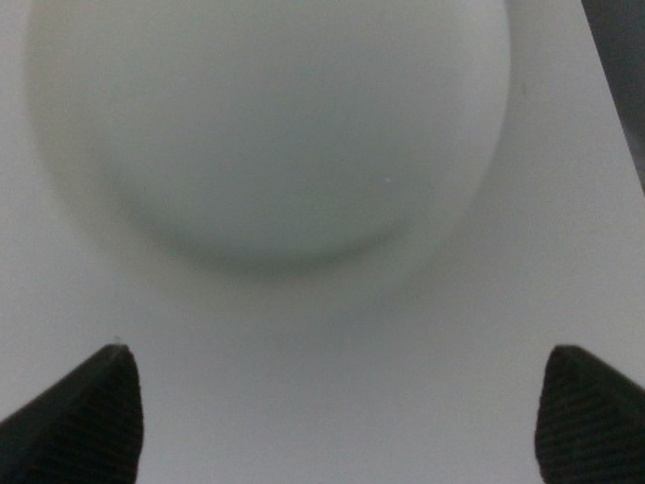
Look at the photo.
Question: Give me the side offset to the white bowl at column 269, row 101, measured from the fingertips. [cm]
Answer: 2.1 centimeters left

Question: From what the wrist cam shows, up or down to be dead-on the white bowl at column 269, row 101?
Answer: up

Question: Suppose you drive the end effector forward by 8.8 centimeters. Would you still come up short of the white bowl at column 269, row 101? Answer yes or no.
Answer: yes

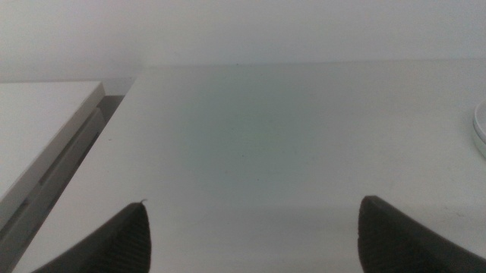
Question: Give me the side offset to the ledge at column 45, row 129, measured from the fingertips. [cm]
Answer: 26.9 centimeters left

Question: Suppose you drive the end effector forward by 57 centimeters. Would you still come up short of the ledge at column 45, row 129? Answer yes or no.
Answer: no

